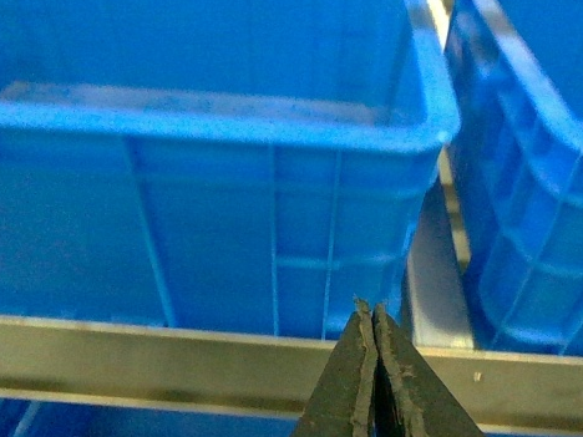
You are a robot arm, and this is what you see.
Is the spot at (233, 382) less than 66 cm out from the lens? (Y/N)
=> Y
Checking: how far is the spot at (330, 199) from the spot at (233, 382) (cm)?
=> 16.7 cm
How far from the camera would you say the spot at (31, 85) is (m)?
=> 0.553 m
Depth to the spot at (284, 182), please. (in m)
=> 0.221 m
